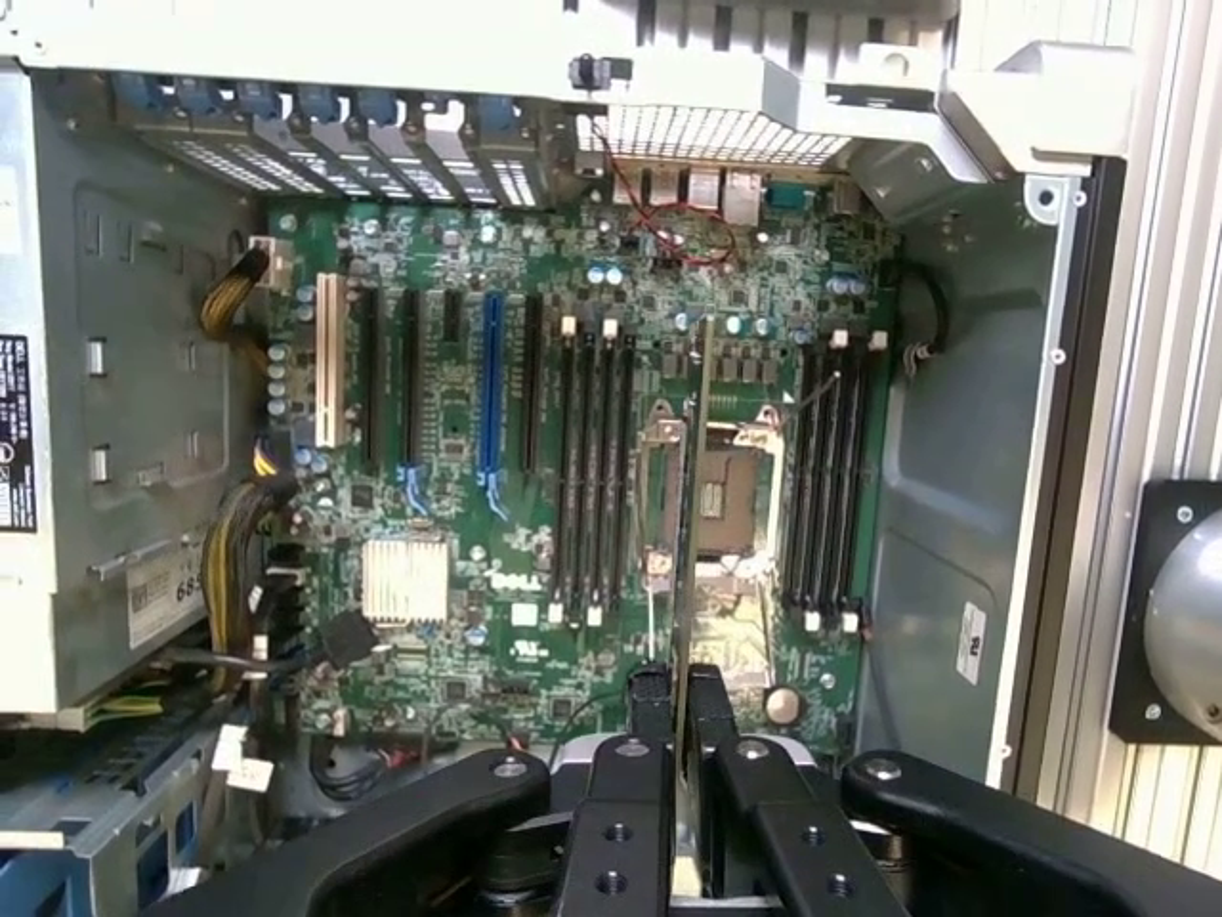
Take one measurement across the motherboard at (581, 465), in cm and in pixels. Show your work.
Physical size ≈ 30.4 cm
Opposite edges: (292, 462), (876, 469)
Apparent size = √((876 − 292)² + (469 − 462)²) = 584 px
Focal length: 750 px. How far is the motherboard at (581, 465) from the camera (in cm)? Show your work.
Distance from the camera = focal length × physical size / apparent size = 750 × 30.4 / 584 = 39.0 cm
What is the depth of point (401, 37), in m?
0.221
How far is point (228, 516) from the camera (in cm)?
31.0
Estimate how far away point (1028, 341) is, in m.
0.256
